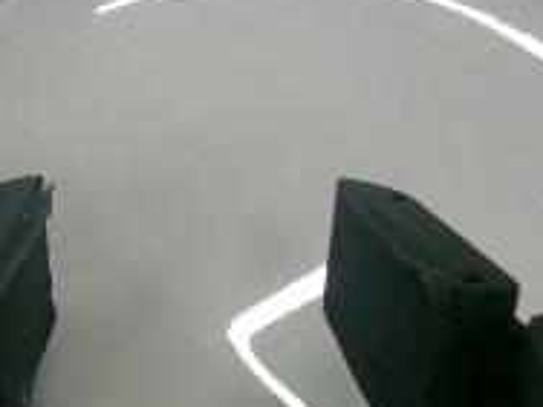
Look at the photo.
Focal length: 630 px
The point at 7,111 appears at a camera distance of 14.4 centimeters.
The photo places the point at 512,359 at a depth of 7.5 centimeters.
The camera sees the point at 88,134 at a depth of 15.6 centimeters.
The distance from the camera to the point at 180,7 minus the distance to the point at 345,399 comes out to 6.2 centimeters.
